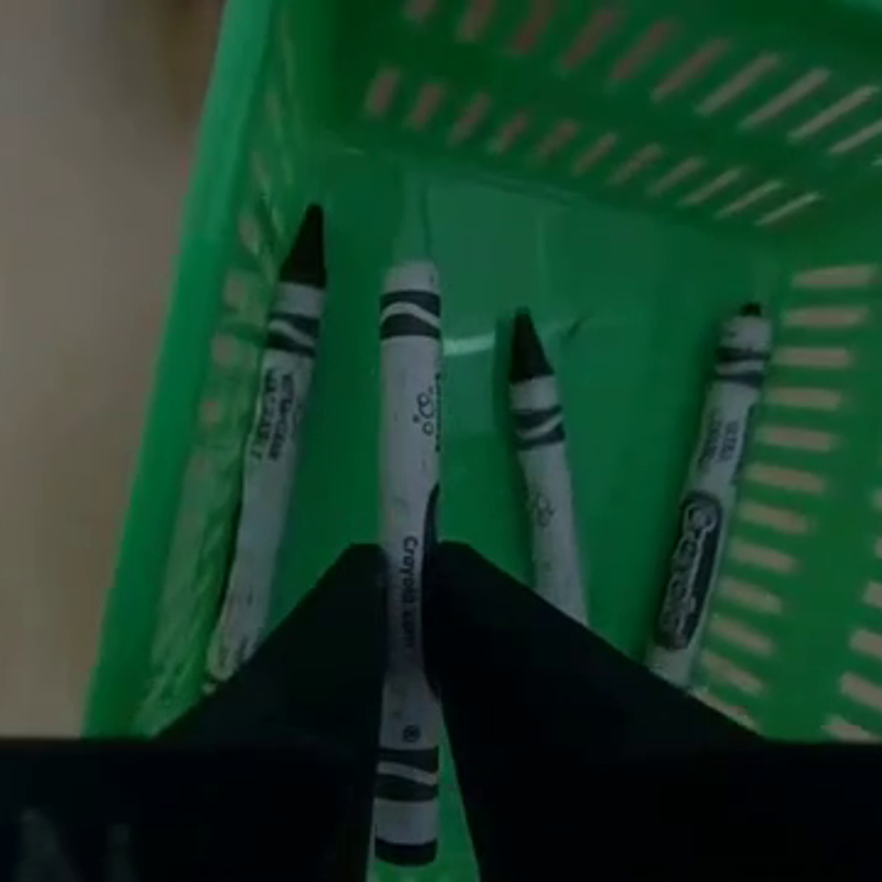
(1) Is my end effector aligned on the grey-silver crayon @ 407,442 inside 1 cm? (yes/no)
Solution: No.
